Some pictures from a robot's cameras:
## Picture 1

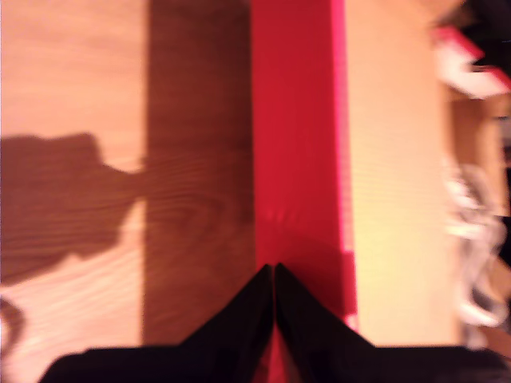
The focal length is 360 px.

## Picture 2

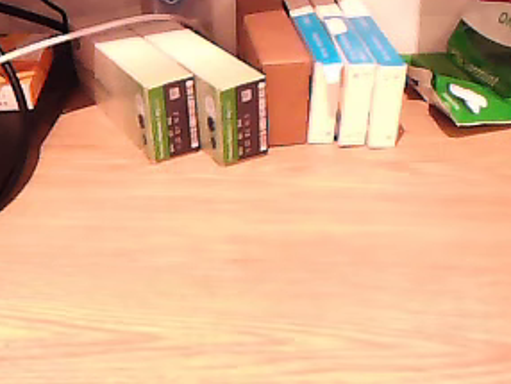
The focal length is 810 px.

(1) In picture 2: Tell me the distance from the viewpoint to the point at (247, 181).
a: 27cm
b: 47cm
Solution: b
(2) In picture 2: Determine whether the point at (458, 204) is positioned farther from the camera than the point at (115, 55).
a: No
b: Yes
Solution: a
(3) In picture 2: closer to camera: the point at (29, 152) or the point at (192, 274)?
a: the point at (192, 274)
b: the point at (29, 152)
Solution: a
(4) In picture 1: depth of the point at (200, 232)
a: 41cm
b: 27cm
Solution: b
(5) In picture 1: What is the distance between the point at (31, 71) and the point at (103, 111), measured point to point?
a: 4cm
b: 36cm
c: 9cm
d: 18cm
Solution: a
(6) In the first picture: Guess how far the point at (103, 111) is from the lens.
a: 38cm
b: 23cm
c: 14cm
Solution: b
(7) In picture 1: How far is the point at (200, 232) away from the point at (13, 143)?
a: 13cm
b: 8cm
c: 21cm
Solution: a
